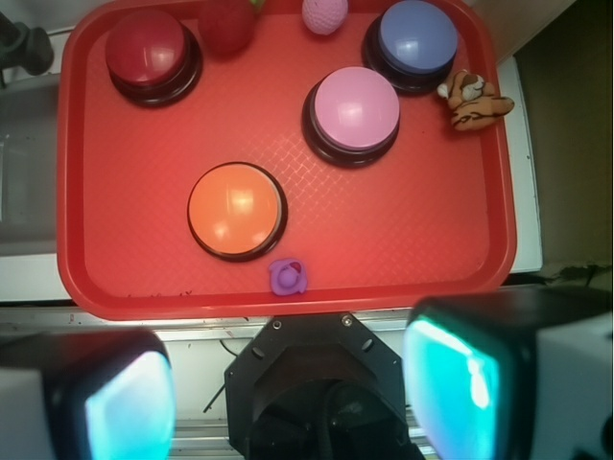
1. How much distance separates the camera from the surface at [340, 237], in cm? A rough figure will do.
28cm
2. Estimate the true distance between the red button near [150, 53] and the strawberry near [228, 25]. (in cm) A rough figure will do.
7cm
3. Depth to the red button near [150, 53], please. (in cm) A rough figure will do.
26cm
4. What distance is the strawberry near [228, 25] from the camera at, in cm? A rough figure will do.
27cm
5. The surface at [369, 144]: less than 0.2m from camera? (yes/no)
no
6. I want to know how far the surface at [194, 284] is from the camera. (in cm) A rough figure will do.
28cm
